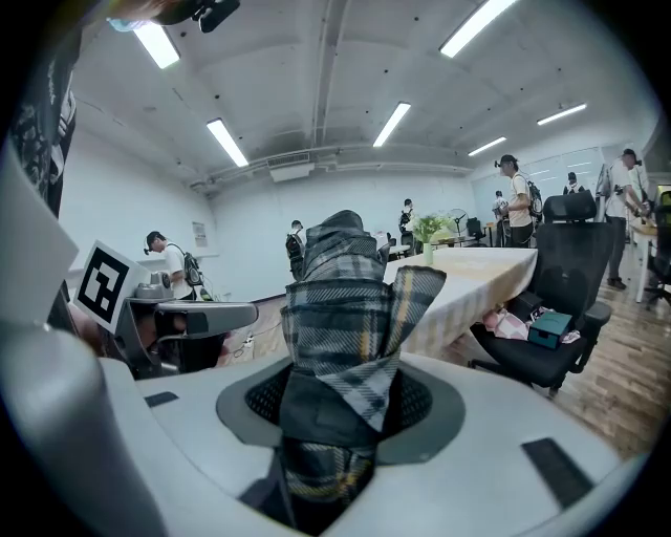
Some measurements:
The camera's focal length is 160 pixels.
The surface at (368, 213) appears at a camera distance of 4.49 metres.
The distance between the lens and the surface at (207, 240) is 3.24 metres.
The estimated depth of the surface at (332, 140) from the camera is 3.50 metres.
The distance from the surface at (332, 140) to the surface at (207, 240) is 4.16 metres.
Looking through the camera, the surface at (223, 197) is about 3.60 metres away.
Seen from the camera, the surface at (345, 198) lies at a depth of 4.30 metres.
